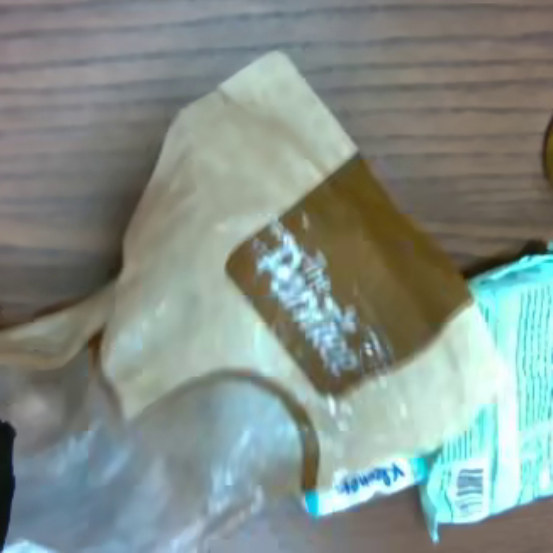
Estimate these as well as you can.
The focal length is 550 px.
how far do I still have to push forward to be even with the small packet seen at column 496, row 467
Report lengths in millimeters.
=> Moving straight along its axis, the tool tip reaches the level of the small packet seen at column 496, row 467 after 97 millimeters.
Camera view: the small packet seen at column 496, row 467 left or right of the gripper?
=> For alignment with the small packet seen at column 496, row 467, the direction of travel is right.
In the hand cam, gripper up or down to aim squarely at the small packet seen at column 496, row 467?
=> In image space, the end effector points at the small packet seen at column 496, row 467 after moving down.
